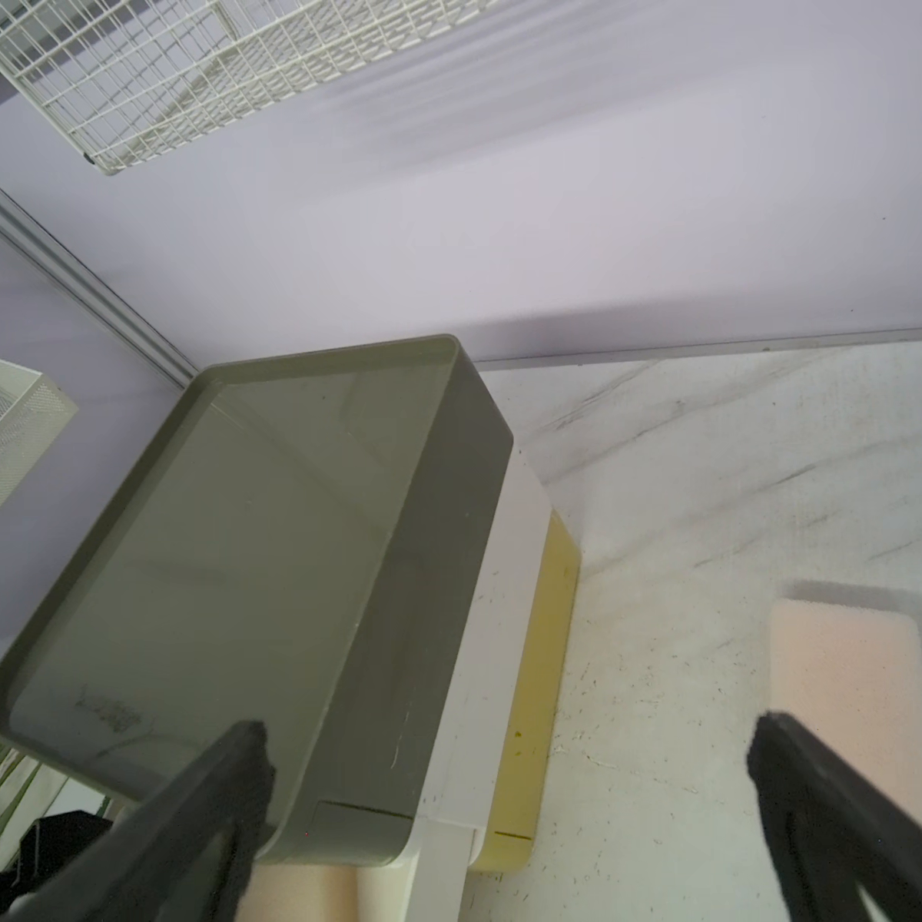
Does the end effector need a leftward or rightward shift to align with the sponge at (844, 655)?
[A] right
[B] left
A
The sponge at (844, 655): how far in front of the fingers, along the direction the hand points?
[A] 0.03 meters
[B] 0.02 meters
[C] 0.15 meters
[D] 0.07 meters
C
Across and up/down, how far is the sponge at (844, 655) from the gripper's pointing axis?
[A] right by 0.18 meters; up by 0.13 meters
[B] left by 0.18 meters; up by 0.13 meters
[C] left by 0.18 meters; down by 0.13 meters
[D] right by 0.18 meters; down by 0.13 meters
D
